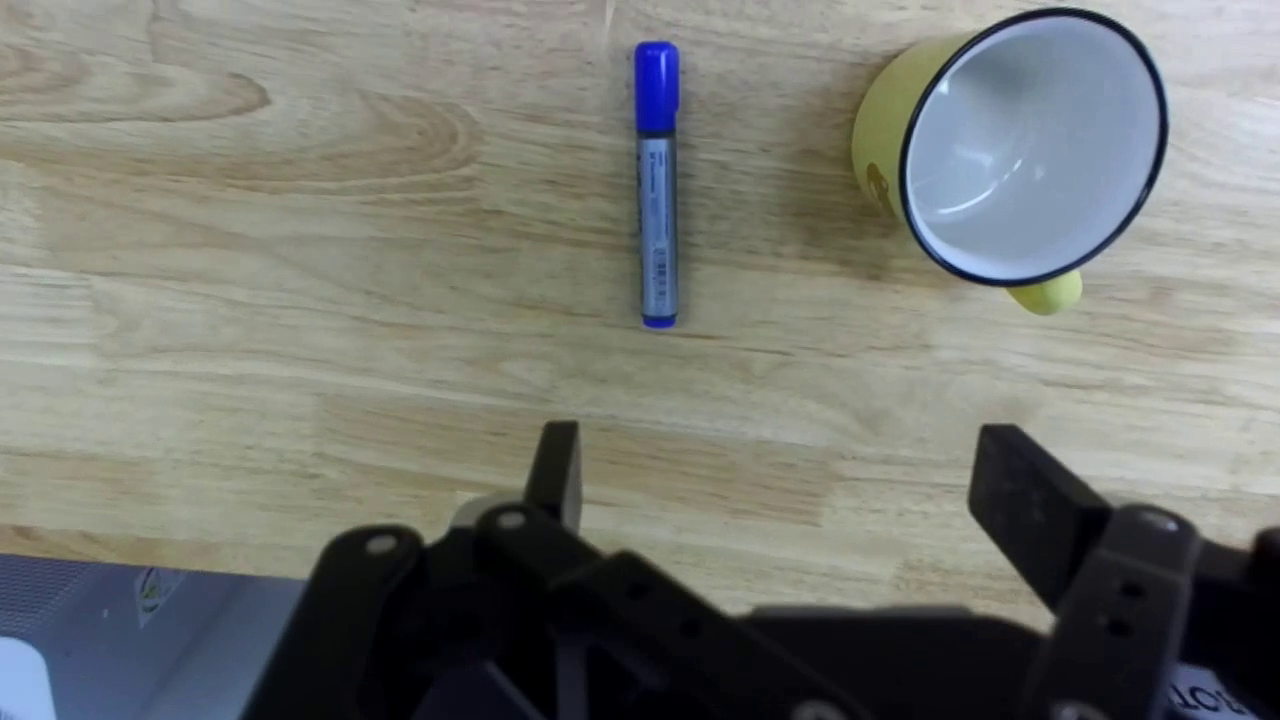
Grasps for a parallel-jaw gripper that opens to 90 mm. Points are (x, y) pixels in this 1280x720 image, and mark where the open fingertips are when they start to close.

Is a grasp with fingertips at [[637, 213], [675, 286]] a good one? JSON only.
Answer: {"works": false, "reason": "too_narrow"}

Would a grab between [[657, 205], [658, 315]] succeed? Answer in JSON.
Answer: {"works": false, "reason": "too_narrow"}

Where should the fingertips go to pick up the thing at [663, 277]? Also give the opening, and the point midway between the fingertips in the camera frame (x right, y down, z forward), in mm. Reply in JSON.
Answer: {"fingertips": [[615, 191], [696, 190]], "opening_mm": 38, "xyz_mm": [6, -81, 344]}

